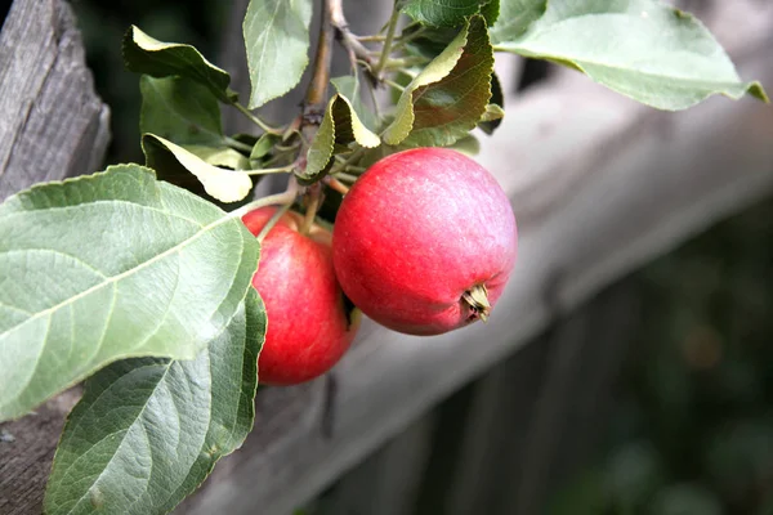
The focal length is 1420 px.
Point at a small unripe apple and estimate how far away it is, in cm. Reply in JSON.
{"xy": [424, 241], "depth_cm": 36.9}
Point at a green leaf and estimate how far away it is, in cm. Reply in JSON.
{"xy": [446, 93], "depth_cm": 38.2}
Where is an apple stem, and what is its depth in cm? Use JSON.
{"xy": [312, 207], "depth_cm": 40.6}
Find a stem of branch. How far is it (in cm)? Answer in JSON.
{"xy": [388, 41], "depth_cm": 40.6}
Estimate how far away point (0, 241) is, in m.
0.333
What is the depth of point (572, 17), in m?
0.449
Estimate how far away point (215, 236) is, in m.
0.365
